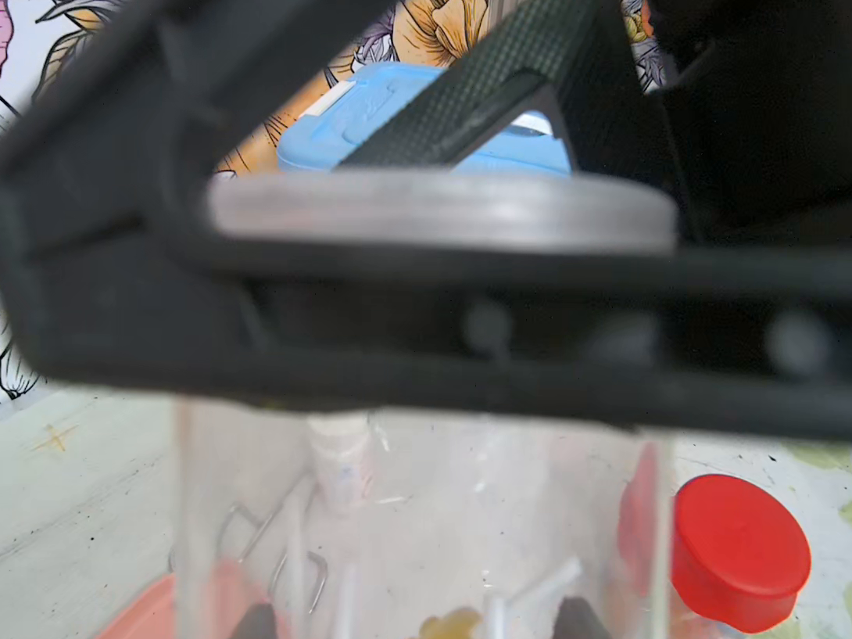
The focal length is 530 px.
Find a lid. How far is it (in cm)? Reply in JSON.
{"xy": [742, 557], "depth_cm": 26.5}
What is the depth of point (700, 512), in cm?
28.1
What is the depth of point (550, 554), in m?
0.06
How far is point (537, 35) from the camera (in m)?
0.10
